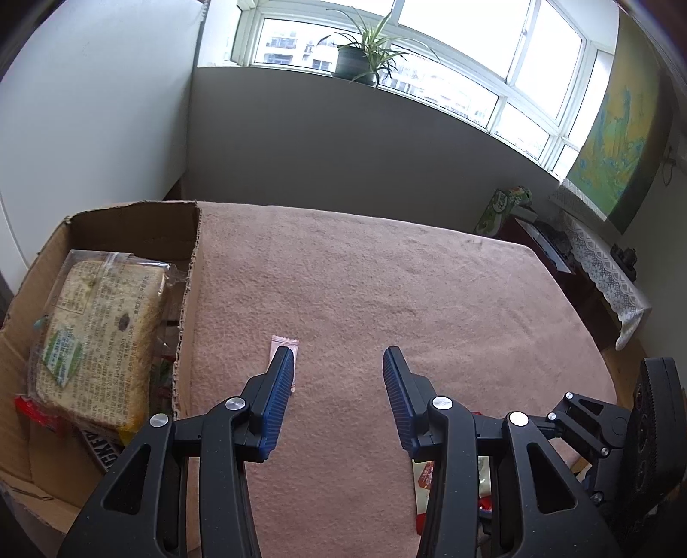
Any table in view? Answer yes or no.

Yes.

